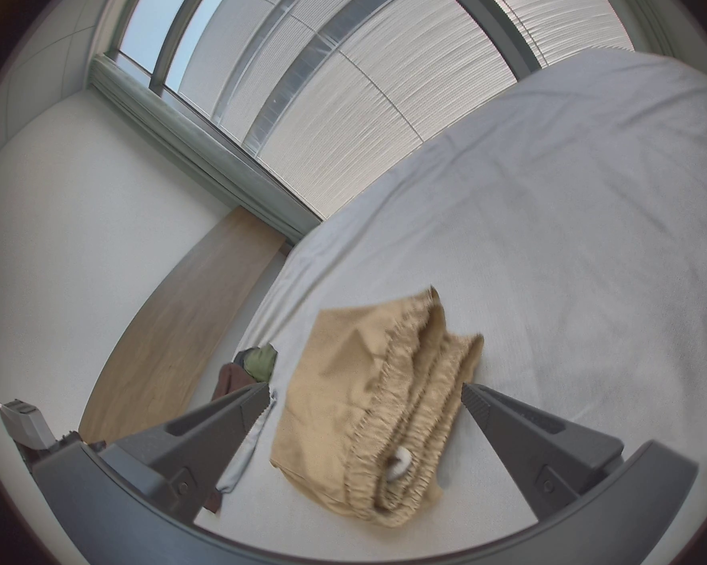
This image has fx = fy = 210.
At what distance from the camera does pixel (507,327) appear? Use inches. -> Roughly 5.7 in from the viewpoint.
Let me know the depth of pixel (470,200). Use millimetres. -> Approximately 280 mm.
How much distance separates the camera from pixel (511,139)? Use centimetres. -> Somewhere near 28.4 cm.
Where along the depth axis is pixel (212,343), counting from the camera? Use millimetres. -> Maybe 837 mm.
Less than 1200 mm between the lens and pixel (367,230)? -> yes
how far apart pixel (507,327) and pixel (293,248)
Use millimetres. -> Straight line: 1342 mm.
